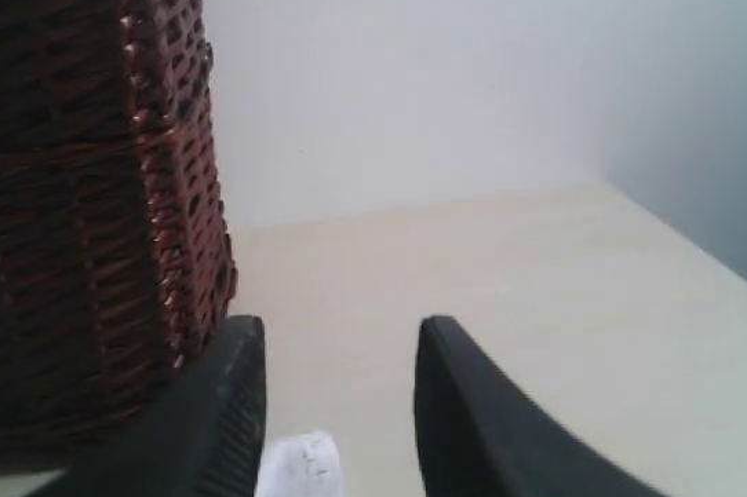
- basket visible: Yes
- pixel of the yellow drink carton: Not in frame
